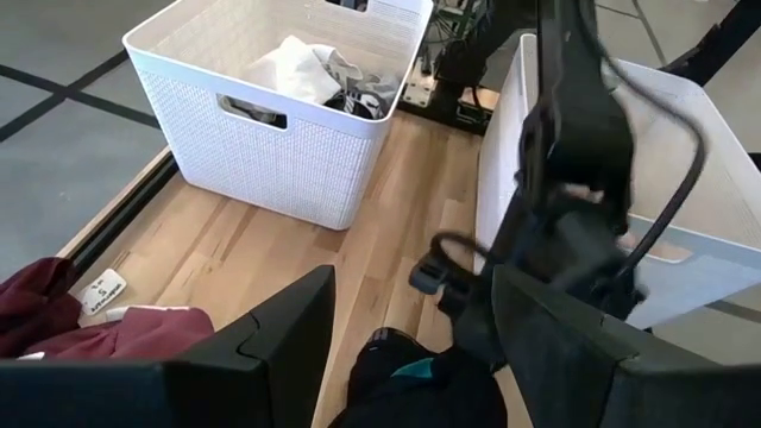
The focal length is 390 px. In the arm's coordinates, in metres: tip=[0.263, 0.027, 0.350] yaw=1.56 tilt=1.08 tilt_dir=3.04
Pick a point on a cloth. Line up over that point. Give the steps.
Cloth: pixel (41, 309)
Going straight down, the gripper lands: below the image
Error right in the image ≈ -0.286 m
Error up in the image ≈ 0.111 m
Image right, in the arm's axes = (cos(yaw), sin(yaw)) = (cos(1.56), sin(1.56)) = (0.011, 1.000)
Image up, in the arm's axes = (-sin(yaw), cos(yaw)) = (-1.000, 0.011)
Move = error right * image right + error up * image up = -0.286 * (0.011, 1.000) + 0.111 * (-1.000, 0.011) = (-0.114, -0.285) m
New position = tip + move = (0.263, 0.027) + (-0.114, -0.285) = (0.149, -0.258) m
Length of the move = sqrt((-0.114)^2 + (-0.285)^2) = 0.307 m
Lined up to begin with (within 0.02 m)? 0.307 >= 0.02, so no
